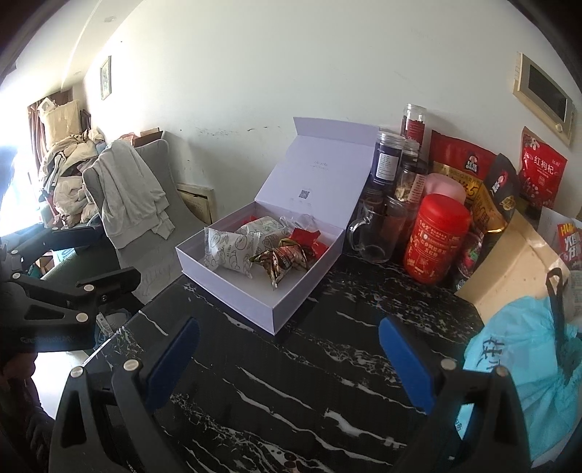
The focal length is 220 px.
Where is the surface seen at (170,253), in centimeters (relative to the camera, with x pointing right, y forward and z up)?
(-49.3, 84.1, -0.9)

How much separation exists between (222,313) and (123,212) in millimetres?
697

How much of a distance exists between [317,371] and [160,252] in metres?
0.82

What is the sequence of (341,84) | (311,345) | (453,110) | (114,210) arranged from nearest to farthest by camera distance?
(311,345), (453,110), (341,84), (114,210)

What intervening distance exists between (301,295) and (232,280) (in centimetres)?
12.8

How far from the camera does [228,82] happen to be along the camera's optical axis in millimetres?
619

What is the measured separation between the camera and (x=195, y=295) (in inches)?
13.80

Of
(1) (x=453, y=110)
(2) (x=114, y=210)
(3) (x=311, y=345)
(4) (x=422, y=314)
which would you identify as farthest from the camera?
(2) (x=114, y=210)

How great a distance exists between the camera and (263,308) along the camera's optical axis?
0.27m

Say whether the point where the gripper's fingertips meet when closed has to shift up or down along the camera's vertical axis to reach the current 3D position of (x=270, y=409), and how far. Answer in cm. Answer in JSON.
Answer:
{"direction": "down", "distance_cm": 14.7}

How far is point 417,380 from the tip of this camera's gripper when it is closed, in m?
0.08

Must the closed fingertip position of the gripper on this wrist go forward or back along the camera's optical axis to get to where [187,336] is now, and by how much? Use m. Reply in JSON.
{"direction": "back", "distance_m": 0.038}

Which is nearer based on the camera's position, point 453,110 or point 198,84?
point 453,110

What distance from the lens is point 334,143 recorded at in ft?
1.59

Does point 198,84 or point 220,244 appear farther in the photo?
point 198,84

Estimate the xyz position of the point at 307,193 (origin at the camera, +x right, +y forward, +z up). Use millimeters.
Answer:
(37, 458, 121)

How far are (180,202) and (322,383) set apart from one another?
0.98m

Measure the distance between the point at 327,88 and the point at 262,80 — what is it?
22.9cm

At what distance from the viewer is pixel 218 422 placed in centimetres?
19.4

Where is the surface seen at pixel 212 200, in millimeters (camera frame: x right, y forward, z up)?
(-358, 989, 238)

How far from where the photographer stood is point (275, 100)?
591 millimetres

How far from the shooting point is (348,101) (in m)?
0.49

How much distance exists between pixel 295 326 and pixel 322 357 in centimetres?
6.2

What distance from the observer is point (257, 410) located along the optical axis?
21.2cm

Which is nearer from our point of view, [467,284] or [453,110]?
[467,284]

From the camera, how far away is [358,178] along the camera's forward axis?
16.96 inches

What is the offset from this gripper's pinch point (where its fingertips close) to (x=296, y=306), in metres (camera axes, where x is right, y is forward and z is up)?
(0.009, 0.200, -0.046)
